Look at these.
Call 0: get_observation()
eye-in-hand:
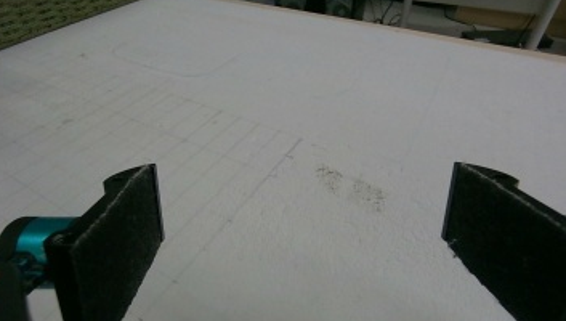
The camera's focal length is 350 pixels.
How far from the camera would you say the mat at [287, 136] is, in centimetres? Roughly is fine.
Roughly 27 centimeters.
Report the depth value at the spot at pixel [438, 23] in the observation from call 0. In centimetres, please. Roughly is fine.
Roughly 235 centimeters.
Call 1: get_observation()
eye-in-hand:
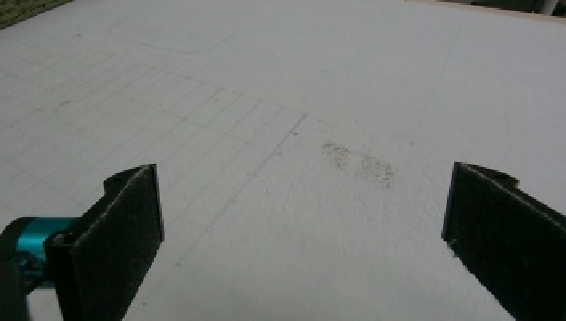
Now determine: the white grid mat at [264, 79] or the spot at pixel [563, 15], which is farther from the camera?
The spot at pixel [563, 15].
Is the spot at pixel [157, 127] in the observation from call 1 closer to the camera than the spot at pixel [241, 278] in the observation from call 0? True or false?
False.
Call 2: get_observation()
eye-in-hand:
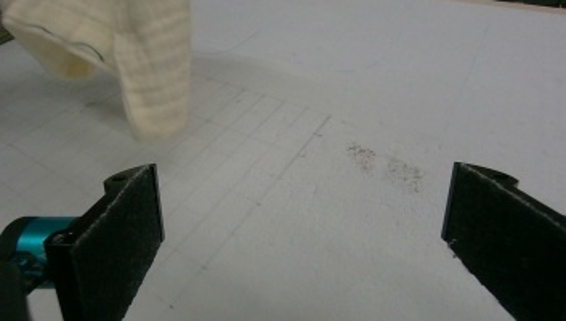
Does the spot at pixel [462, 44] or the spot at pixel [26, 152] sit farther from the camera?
The spot at pixel [462, 44].
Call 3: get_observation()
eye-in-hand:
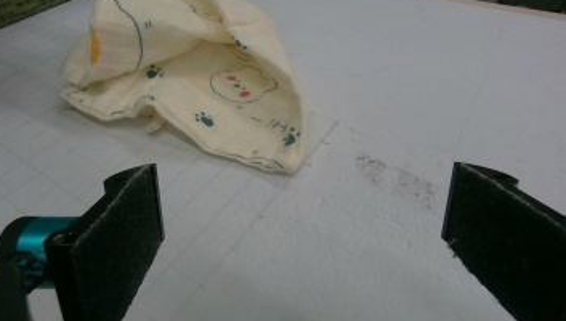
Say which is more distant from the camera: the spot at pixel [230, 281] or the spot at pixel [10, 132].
The spot at pixel [10, 132].
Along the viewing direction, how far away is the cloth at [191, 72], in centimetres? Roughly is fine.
Roughly 28 centimeters.
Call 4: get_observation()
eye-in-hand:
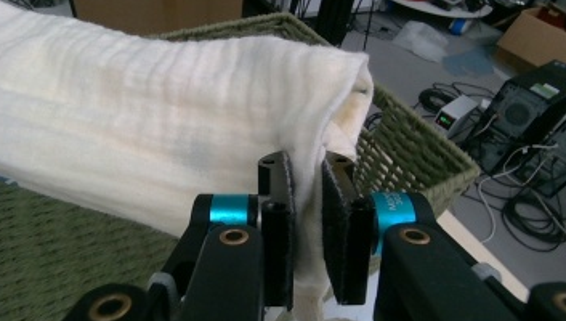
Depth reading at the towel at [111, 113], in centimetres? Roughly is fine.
Roughly 14 centimeters.
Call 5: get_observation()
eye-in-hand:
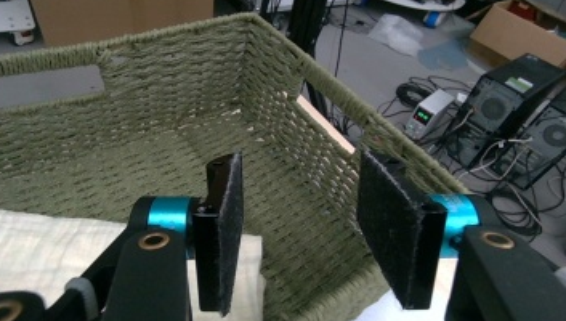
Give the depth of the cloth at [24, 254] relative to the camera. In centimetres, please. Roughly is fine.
Roughly 23 centimeters.
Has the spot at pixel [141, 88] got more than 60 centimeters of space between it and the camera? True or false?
False.
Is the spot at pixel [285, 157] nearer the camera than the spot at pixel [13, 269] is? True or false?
False.
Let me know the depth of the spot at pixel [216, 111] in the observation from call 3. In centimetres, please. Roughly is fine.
Roughly 26 centimeters.
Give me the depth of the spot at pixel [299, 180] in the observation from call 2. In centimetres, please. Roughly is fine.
Roughly 21 centimeters.
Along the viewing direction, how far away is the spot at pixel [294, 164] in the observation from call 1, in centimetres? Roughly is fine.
Roughly 22 centimeters.
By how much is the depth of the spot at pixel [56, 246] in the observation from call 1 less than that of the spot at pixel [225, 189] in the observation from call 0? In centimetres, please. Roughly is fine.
17 centimeters.
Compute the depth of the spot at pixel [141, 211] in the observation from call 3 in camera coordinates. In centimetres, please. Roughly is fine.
Roughly 9 centimeters.
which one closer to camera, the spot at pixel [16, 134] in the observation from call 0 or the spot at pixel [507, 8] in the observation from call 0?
The spot at pixel [16, 134] in the observation from call 0.
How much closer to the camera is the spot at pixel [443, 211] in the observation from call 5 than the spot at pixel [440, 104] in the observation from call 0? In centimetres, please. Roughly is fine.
24 centimeters.
